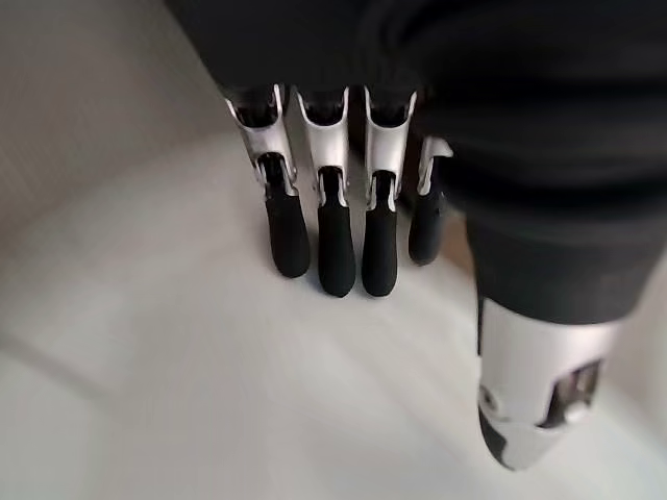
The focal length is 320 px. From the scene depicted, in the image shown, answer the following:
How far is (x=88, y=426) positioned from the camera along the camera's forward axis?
5.02 inches

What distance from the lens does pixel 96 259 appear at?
0.153 m

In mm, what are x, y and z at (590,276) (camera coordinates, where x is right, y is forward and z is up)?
(46, 61, -1)

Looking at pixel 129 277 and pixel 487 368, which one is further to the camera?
pixel 129 277

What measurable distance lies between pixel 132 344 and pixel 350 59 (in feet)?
0.470

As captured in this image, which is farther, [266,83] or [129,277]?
[129,277]

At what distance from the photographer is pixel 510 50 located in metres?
0.044

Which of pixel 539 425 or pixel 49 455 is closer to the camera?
pixel 539 425

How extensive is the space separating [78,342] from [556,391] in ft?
0.569

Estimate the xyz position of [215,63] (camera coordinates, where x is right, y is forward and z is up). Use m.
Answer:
(-0.027, 0.069, 0.044)

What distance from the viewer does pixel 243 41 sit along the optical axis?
6.2 cm

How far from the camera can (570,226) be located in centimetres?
5.4

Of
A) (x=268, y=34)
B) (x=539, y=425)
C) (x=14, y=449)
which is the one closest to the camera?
(x=268, y=34)

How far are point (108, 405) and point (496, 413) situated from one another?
143 millimetres

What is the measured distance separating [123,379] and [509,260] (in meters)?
0.151

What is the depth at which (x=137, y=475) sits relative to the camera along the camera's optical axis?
12.3 cm

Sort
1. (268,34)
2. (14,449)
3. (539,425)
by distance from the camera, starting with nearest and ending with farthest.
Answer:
1. (268,34)
2. (539,425)
3. (14,449)

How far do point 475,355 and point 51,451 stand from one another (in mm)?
189

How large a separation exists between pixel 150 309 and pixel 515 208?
15.2 centimetres

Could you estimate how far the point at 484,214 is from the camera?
0.062 meters

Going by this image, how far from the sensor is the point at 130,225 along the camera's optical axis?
16.2 cm

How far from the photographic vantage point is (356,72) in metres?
0.062

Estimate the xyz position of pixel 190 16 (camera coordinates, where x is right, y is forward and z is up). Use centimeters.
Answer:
(-2.8, 6.1, 4.7)
